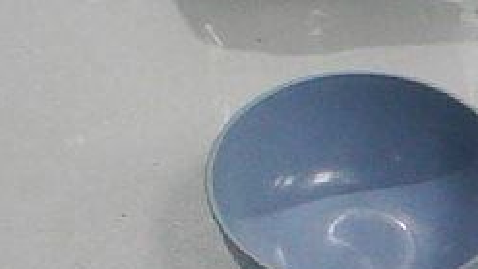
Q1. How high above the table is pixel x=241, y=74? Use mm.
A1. 0

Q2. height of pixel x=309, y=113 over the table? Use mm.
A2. 41

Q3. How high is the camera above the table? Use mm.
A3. 347

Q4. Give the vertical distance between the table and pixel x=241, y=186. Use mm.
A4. 31

